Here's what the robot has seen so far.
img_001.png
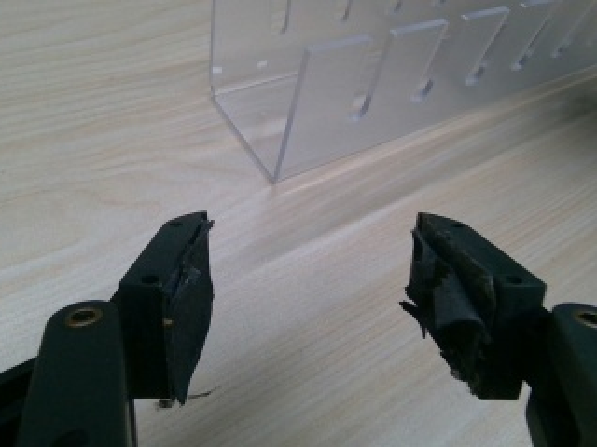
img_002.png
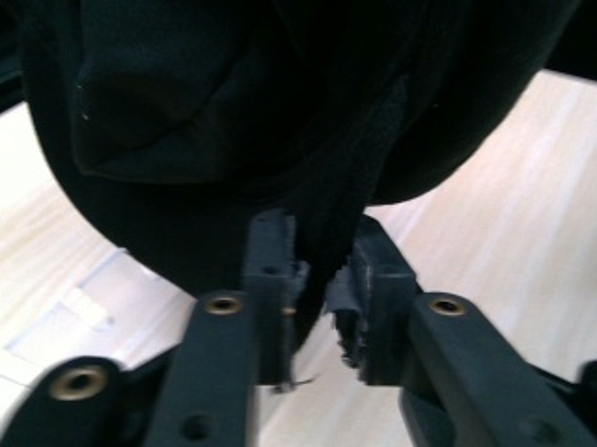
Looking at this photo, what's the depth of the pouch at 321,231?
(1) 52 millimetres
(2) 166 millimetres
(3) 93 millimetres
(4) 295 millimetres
3
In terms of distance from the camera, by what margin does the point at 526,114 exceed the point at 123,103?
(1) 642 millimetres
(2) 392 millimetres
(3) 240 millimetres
3
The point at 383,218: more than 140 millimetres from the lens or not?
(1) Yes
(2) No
1
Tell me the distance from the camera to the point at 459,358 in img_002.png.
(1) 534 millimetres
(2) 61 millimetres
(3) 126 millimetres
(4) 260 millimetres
2
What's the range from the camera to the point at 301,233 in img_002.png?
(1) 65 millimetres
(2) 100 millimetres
2
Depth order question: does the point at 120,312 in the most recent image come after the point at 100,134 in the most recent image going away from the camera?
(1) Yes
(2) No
1
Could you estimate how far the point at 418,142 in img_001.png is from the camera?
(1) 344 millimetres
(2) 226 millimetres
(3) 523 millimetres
2
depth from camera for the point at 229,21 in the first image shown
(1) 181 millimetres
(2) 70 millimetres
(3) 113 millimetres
1
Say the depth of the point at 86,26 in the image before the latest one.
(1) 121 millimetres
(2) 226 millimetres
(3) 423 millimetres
2
